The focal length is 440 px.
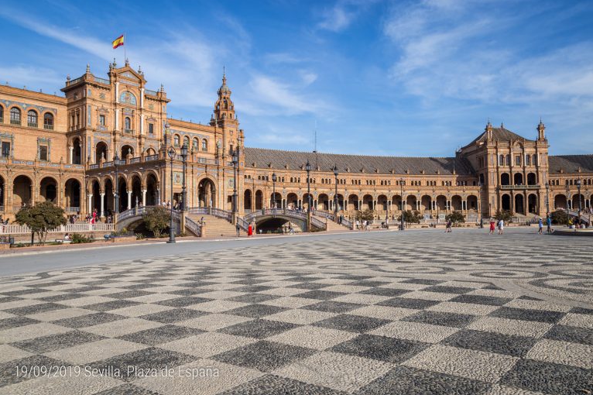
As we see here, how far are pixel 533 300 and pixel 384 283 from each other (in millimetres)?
2973

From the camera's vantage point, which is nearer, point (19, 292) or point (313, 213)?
point (19, 292)

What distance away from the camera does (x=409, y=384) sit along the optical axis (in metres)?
3.74

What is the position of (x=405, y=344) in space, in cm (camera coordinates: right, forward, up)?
(119, 482, -160)

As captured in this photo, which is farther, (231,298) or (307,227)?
(307,227)

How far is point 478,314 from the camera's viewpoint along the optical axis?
242 inches

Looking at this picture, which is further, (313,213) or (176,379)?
(313,213)

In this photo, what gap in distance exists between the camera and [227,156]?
190ft

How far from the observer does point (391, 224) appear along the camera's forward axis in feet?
224

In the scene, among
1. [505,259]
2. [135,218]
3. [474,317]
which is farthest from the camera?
[135,218]

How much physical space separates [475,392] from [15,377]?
404 centimetres

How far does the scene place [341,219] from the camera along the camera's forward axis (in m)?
55.2

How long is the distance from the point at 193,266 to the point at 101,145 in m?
55.9

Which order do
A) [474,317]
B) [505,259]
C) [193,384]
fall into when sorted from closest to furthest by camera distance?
[193,384] < [474,317] < [505,259]

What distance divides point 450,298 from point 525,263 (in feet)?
22.0

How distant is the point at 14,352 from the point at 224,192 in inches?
1981

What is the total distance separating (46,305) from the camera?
7418 mm

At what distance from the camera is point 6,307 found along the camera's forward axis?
7.26 meters

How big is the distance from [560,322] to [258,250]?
1688 centimetres

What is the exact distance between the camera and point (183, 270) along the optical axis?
12539 millimetres

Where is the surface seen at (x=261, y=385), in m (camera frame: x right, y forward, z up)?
(-0.30, 3.78, -1.61)

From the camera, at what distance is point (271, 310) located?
673 centimetres

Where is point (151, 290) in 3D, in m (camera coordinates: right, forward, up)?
(-2.93, 8.89, -1.87)
